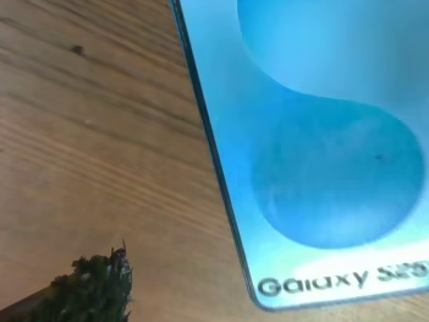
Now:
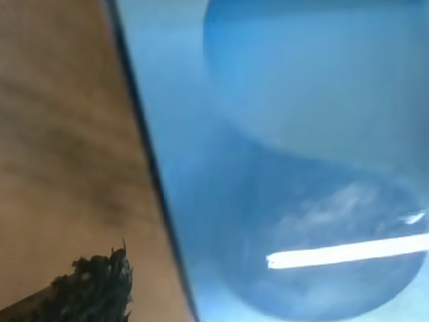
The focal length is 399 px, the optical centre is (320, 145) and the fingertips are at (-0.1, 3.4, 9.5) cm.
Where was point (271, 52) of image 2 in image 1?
[289, 14]
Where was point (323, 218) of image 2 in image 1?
[338, 152]
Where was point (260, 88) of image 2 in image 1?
[282, 44]
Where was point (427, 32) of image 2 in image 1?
out of view
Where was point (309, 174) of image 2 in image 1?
[324, 114]
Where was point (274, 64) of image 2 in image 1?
[291, 24]
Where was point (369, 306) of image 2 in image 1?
[384, 229]
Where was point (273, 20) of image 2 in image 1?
out of view
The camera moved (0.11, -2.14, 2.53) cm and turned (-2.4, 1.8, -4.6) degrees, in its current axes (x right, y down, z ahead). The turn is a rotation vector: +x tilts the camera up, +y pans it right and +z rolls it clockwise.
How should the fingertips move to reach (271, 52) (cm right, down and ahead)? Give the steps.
In image 1: (289, 14)
Lens distortion: small
Without the rotation = (289, 14) rotated by (2.4, -1.8, 4.6) degrees = (287, -8)
Shift in y = -8 − 52 = -60 px
Pixels from centre = -8 − 145 = -153 px
Depth = (focal length × move down − pixels from centre × move ahead) / shift = (399 × (-2.14) − (-153) × 2.53) / (-60) = (-853.86 − (-387.09)) / (-60) = -466.77 / (-60) = 7.8 cm
Right of the camera = (x − centre x) × depth / focal length = (271 − 320) × 7.8 / 399 = -1.0 cm
Down from the camera = (y − centre y) × depth / focal length = (52 − 145) × 7.8 / 399 = -1.8 cm
Offset = (right, down, depth) − fingertips = (-1.0, -1.8, 7.8) − (-0.1, 3.4, 9.5) = (-0.9, -5.2, -1.7) cm
Is that point where the fingertips would close? no
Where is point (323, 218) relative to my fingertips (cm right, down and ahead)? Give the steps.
In image 1: (338, 152)
Lens distortion: small
Without the rotation = (338, 152) rotated by (2.4, -1.8, 4.6) degrees = (326, 136)
Shift in y = 136 − 218 = -82 px
Pixels from centre = 136 − 145 = -9 px
Depth = (focal length × move down − pixels from centre × move ahead) / shift = (399 × (-2.14) − (-9) × 2.53) / (-82) = (-853.86 − (-22.77)) / (-82) = -831.09 / (-82) = 10.1 cm
Right of the camera = (x − centre x) × depth / focal length = (323 − 320) × 10.1 / 399 = 0.1 cm
Down from the camera = (y − centre y) × depth / focal length = (218 − 145) × 10.1 / 399 = 1.8 cm
Offset = (right, down, depth) − fingertips = (0.1, 1.8, 10.1) − (-0.1, 3.4, 9.5) = (0.2, -1.6, 0.6) cm
Is that point where the fingertips would close? maybe
